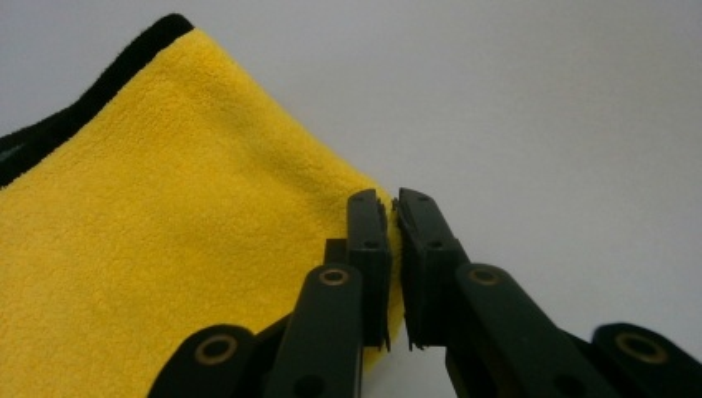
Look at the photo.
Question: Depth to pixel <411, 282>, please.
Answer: 86 millimetres.

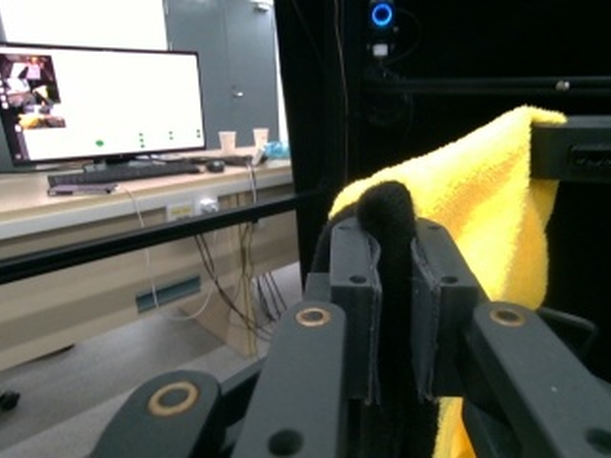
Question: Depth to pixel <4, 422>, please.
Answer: 1412 millimetres.

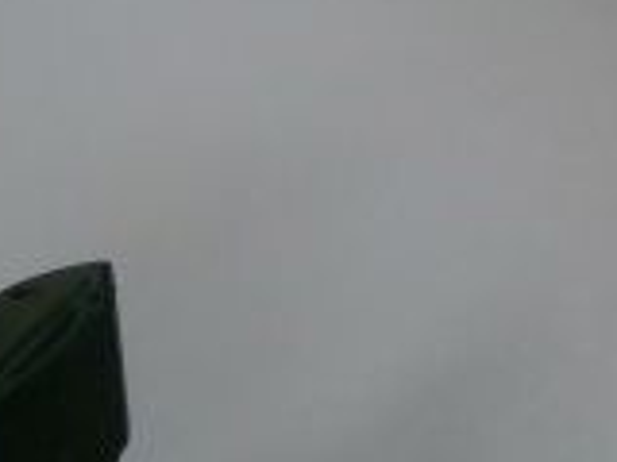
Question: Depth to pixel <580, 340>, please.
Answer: 188 millimetres.

